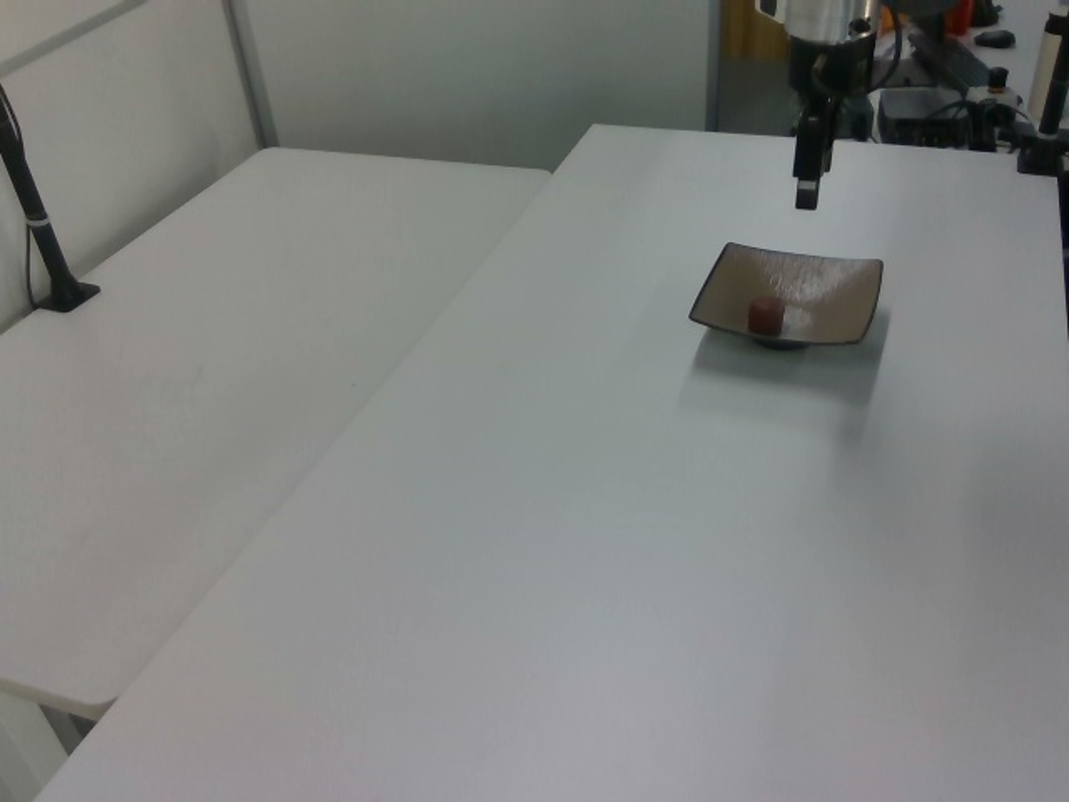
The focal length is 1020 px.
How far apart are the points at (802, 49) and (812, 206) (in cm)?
15.8
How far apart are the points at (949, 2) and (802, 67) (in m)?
0.179
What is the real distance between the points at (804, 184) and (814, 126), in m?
0.069
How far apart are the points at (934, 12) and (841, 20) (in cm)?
11.6
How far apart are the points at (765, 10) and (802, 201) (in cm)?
19.4
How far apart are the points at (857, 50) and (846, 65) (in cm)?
1.7
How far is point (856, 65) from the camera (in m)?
0.986
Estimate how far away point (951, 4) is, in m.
0.836
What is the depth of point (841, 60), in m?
0.978
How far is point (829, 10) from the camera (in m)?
0.945
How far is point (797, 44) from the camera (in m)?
1.004
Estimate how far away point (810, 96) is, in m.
1.006
